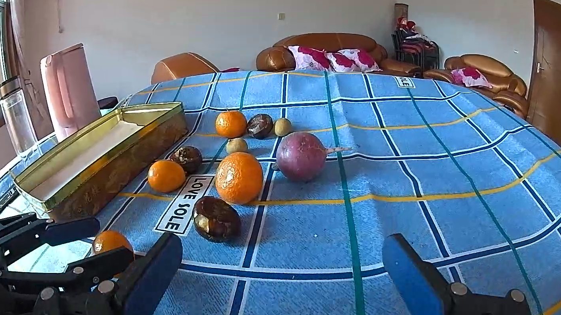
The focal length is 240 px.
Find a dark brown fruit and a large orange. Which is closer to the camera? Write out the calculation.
Dark brown fruit: pixel (217, 221), depth: about 17.7 cm
Large orange: pixel (239, 173), depth: about 20.9 cm
Compare the depths: 17.7 < 20.9
Answer: dark brown fruit
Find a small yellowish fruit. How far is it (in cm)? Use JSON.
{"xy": [237, 145], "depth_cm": 29.7}
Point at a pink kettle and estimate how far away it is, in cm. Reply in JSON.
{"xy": [76, 107], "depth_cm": 39.1}
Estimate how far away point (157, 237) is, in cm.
19.1
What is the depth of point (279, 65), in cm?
245.5
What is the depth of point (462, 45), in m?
2.722
